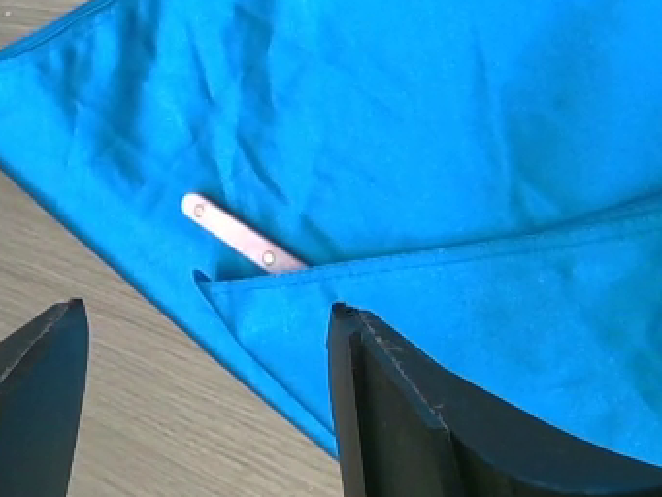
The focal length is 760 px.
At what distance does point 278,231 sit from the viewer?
0.349 m

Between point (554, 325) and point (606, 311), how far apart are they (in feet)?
0.060

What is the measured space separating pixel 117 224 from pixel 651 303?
0.253 m

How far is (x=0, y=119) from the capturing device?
0.437m

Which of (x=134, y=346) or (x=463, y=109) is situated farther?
(x=134, y=346)

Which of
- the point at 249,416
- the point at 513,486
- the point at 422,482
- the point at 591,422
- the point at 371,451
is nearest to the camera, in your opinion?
the point at 513,486

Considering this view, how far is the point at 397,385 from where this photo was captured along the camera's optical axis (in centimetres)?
10.6

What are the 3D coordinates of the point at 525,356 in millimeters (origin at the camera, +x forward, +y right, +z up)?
(295, 71, -40)

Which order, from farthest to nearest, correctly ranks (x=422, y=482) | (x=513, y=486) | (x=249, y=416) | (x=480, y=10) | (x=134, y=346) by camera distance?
1. (x=134, y=346)
2. (x=249, y=416)
3. (x=480, y=10)
4. (x=422, y=482)
5. (x=513, y=486)

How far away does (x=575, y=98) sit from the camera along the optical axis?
28.9 centimetres

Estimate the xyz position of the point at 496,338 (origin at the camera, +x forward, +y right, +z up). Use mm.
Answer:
(300, 61, -34)

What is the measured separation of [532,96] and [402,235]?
73 millimetres

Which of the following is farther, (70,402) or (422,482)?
(70,402)

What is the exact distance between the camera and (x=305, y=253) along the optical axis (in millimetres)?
343

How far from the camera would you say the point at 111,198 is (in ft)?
1.303

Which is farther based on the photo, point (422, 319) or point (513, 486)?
point (422, 319)

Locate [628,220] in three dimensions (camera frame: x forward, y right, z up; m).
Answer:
(0.278, 0.101, 0.010)

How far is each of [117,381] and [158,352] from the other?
0.034 metres

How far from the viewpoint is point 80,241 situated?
40.7cm

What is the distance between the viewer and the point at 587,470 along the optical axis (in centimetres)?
7.4

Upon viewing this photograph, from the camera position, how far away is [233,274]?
35.8cm

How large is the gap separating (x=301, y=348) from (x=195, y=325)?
2.43 inches

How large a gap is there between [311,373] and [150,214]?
122 millimetres
